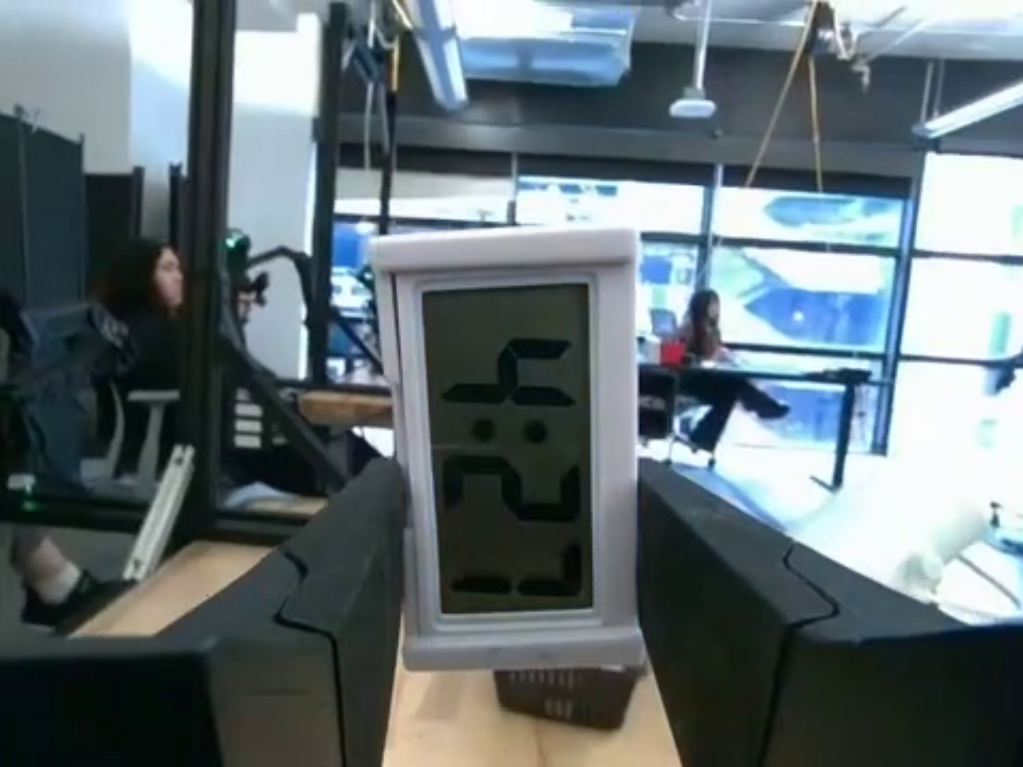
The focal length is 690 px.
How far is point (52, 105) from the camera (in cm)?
336.1
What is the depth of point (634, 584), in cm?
9.9
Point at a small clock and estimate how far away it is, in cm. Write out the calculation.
Position in the image: (504, 299)
Endpoints: (504, 231), (509, 668)
Size in the image = √((509 - 504)² + (668 - 231)²) = 437 px
Real size ≈ 6.3 cm
Distance = focal length × real size / size in the image = 690 × 6.3 / 437 = 9.9 cm
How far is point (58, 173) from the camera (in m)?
3.22
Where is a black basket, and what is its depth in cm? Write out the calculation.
Position in the image: (576, 695)
Endpoints: (500, 701), (630, 698)
Size in the image = √((630 - 500)² + (701 - 698)²) = 130 px
Real size ≈ 9.1 cm
Distance = focal length × real size / size in the image = 690 × 9.1 / 130 = 48.3 cm
